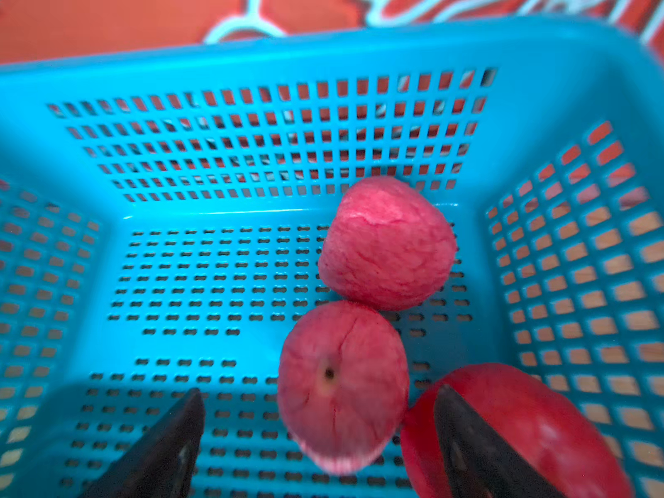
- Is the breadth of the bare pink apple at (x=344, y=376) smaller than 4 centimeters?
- No
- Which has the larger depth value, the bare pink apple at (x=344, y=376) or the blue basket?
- The blue basket
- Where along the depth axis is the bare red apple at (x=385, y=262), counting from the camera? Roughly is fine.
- About 13 centimeters
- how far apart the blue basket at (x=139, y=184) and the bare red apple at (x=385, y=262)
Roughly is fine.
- About 19 centimeters
